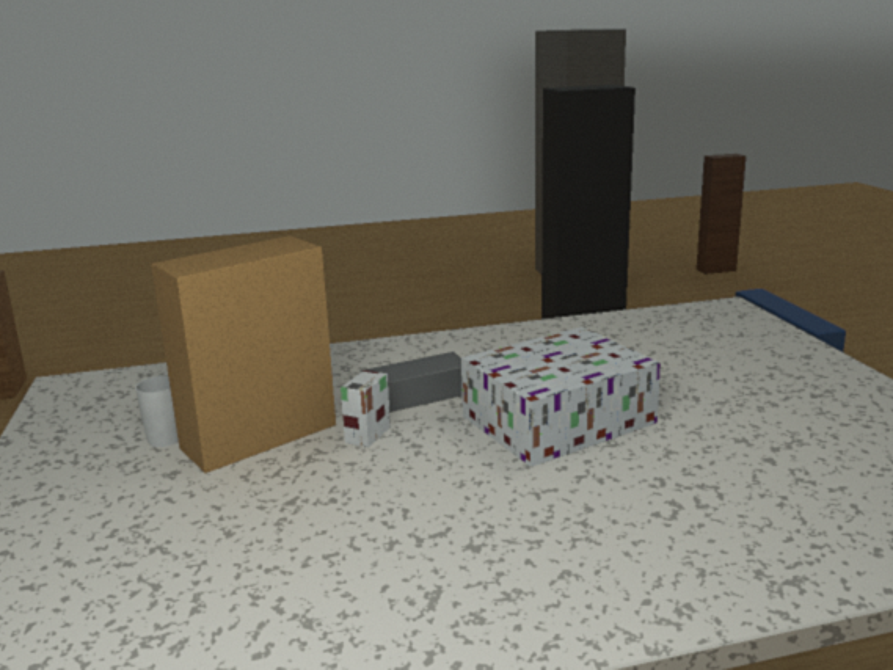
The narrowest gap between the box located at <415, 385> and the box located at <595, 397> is 5.5 centimetres.
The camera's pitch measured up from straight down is 69 deg.
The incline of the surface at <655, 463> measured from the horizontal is 0 deg.
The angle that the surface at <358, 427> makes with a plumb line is 0 deg.
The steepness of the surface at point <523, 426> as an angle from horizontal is 90 deg.
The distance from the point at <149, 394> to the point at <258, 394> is 14.3 centimetres.
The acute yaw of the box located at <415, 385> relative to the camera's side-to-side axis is 24 deg.
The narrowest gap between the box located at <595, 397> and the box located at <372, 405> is 10.1 centimetres.
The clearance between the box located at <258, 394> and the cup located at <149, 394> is 1.5 centimetres.
